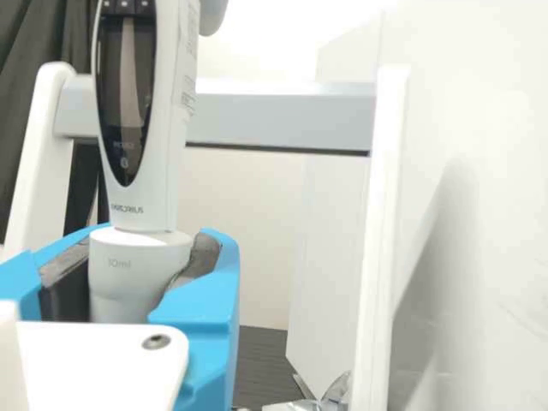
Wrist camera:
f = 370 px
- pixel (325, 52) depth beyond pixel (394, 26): 13.1 cm
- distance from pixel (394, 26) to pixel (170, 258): 34.6 cm
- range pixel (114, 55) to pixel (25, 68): 118.1 cm
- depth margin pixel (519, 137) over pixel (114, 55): 14.5 cm
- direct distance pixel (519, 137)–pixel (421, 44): 13.1 cm
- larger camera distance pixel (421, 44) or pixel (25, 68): pixel (25, 68)
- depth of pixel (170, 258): 9.9 cm
